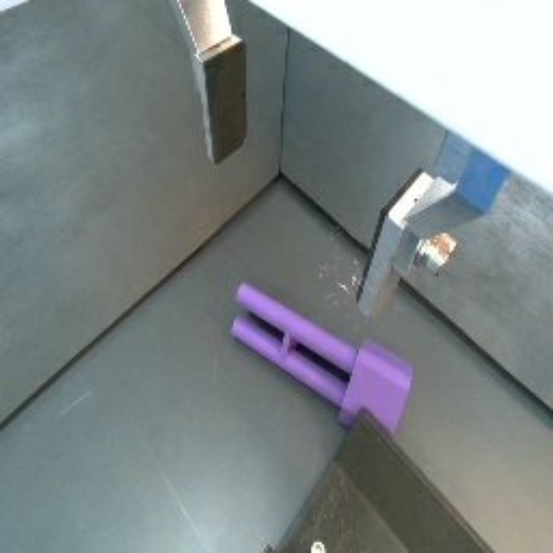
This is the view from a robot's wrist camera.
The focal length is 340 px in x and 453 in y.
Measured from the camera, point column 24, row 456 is 27.4 cm away.
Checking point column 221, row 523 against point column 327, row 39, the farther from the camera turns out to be point column 221, row 523.
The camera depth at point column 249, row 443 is 27.7 cm.
